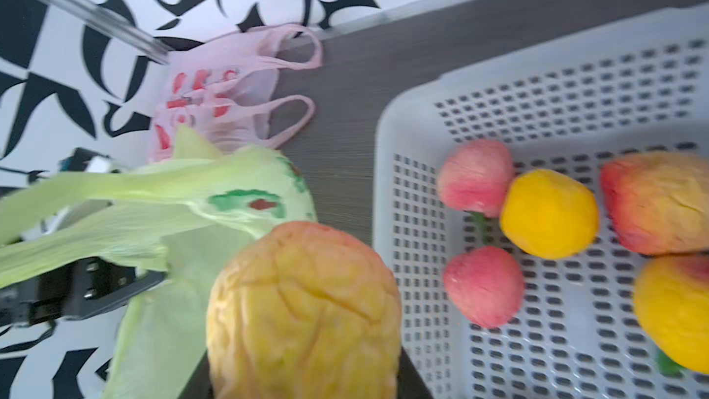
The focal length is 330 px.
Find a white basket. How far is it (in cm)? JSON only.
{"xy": [689, 80], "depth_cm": 21.7}
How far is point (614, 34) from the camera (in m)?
0.210
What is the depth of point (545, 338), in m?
0.280
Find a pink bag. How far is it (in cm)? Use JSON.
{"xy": [220, 83], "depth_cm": 63.8}
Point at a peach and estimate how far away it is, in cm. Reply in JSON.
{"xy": [669, 207], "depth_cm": 20.4}
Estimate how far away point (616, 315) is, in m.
0.256
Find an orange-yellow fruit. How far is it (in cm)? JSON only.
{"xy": [302, 317], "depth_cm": 7.6}
